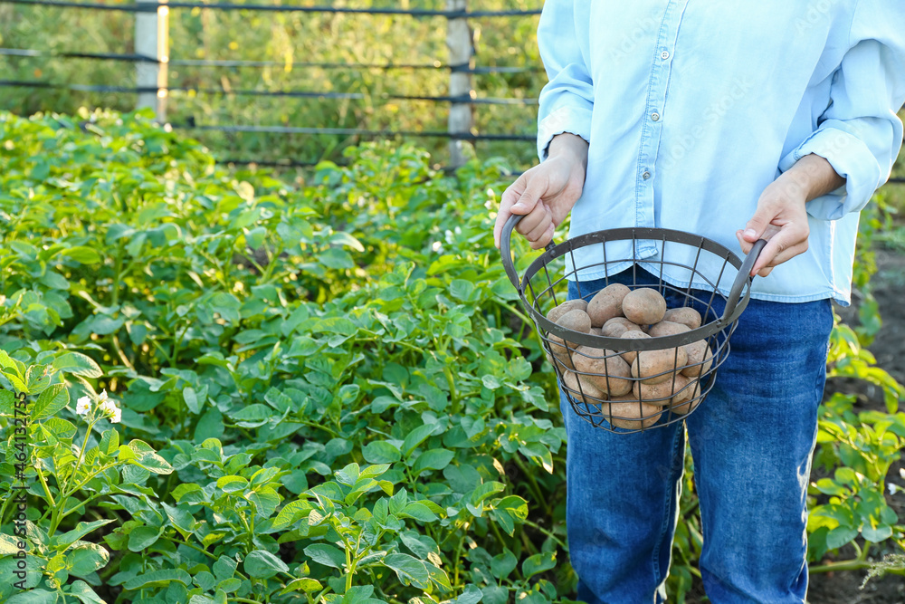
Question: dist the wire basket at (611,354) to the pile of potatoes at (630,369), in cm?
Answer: 3.0 cm

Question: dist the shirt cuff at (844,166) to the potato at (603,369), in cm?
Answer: 38.8 cm

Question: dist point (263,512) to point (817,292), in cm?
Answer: 78.6 cm

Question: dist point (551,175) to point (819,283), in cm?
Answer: 38.2 cm

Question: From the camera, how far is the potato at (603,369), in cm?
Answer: 146.2 cm

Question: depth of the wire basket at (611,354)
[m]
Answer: 1.461 m

